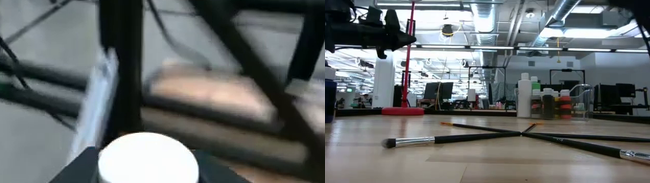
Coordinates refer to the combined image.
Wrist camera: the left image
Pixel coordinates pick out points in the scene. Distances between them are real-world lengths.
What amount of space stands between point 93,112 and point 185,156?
243mm

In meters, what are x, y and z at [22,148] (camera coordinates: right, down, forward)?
(-0.636, 0.261, 1.461)

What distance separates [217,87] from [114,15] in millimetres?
207

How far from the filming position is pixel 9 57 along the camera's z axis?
0.47 metres

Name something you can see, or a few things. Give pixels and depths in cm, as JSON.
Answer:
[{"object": "tiny white-capped paint bottle", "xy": [147, 175], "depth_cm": 8.9}]

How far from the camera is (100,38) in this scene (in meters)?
0.33

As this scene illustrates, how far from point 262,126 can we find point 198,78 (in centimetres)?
12.8

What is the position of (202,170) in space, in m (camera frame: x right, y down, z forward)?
(0.010, 0.021, 0.091)

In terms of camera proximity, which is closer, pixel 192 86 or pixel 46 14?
pixel 192 86

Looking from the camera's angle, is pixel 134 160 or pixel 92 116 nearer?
pixel 134 160

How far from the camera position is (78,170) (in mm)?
84

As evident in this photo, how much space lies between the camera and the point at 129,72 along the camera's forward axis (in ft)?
1.14

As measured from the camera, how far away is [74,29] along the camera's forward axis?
2.48 m

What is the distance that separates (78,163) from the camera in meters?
0.09

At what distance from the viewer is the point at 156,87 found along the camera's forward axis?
1.499ft

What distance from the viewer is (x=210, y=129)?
393 millimetres

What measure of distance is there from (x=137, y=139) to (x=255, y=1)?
0.59m

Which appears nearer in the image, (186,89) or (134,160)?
(134,160)
